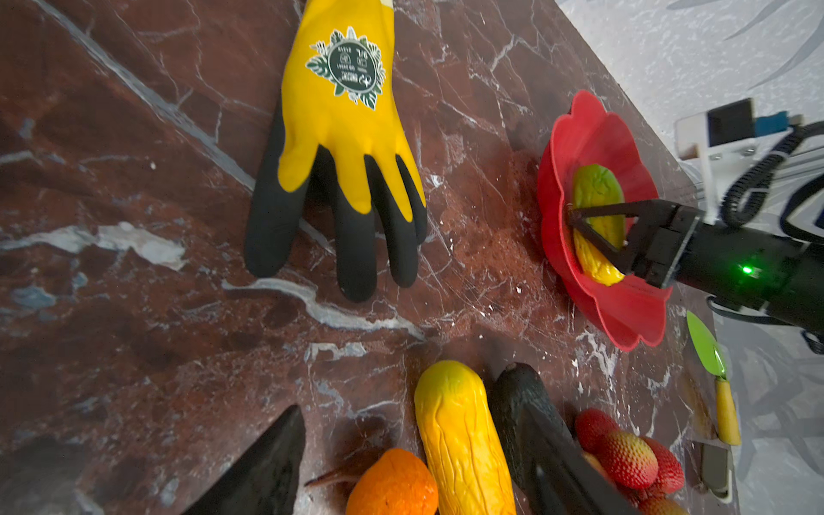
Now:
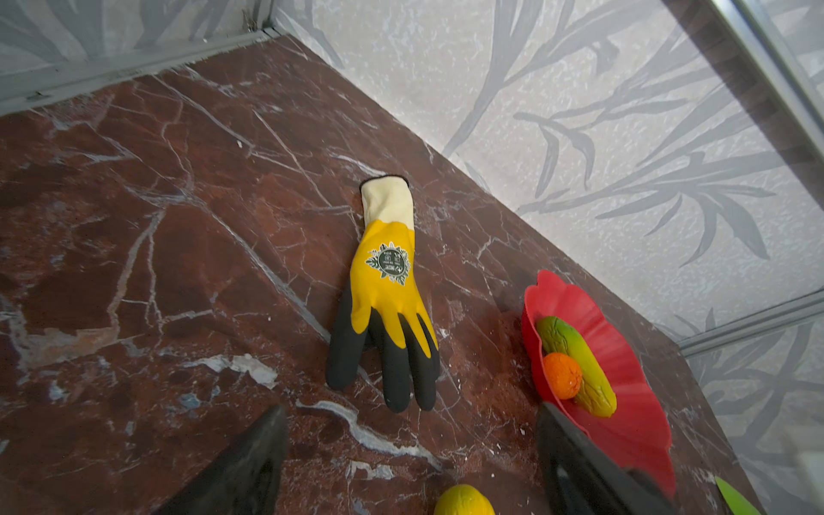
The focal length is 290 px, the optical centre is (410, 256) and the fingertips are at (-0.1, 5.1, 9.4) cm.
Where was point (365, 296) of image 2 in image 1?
[306, 127]
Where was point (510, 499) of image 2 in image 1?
[496, 356]
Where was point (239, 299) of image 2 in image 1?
[83, 133]
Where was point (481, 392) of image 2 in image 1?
[477, 252]
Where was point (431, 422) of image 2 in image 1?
[413, 291]
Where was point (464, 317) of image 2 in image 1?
[464, 159]
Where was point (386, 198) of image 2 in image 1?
out of view
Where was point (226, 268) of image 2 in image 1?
[38, 72]
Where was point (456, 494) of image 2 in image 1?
[443, 375]
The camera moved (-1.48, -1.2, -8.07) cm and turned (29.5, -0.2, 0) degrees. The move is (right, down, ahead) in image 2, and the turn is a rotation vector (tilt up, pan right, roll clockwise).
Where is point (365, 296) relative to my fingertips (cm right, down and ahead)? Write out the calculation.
In image 1: (306, 127)
Lens distortion: small
Without the rotation = (306, 127) rotated by (-29.5, 0.2, 0) degrees = (316, 284)
Disparity in x = 316 - 365 = -49 px
Pixels from centre = 316 - 410 = -94 px
Depth = (focal length · move right - pixels from centre · move ahead) / disparity = (290 · (-1.48) - (-94) · (-8.07)) / (-49) = (-429.2 - 758.58) / (-49) = -1187.78 / (-49) = 24.2 cm
Right of the camera ≈ -3.8 cm
Down from the camera ≈ 3.2 cm
Offset = (right, down, depth) - fingertips = (-3.8, 3.2, 24.2) - (-0.1, 5.1, 9.4) = (-3.7, -1.9, 14.8) cm
Between the fingers? no
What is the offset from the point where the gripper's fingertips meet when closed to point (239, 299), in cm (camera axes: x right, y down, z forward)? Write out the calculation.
In image 1: (83, 133)
Lens distortion: small
Without the rotation = (83, 133) rotated by (-29.5, 0.2, 0) degrees = (109, 289)
Disparity in x = 109 - 239 = -130 px
Pixels from centre = 109 - 410 = -301 px
Depth = (focal length · move right - pixels from centre · move ahead) / disparity = (290 · (-1.48) - (-301) · (-8.07)) / (-130) = (-429.2 - 2429.07) / (-130) = -2858.27 / (-130) = 22.0 cm
Right of the camera ≈ -13.1 cm
Down from the camera ≈ 3.1 cm
Offset = (right, down, depth) - fingertips = (-13.1, 3.1, 22.0) - (-0.1, 5.1, 9.4) = (-13.0, -2.0, 12.6) cm
Between the fingers? no
